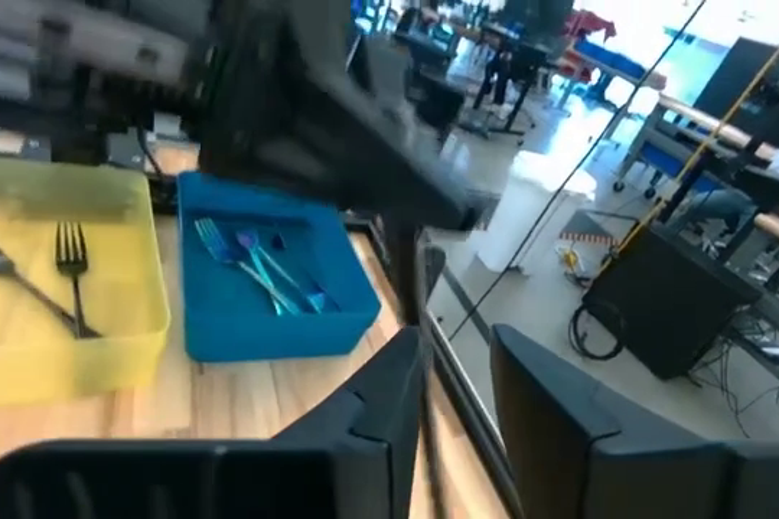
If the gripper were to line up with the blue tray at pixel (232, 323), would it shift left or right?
Confirmed: left.

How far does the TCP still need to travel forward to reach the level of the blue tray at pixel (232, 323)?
263 millimeters or so.

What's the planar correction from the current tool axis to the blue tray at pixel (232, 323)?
It's 171 millimeters to the left and 136 millimeters down in the gripper's frame.

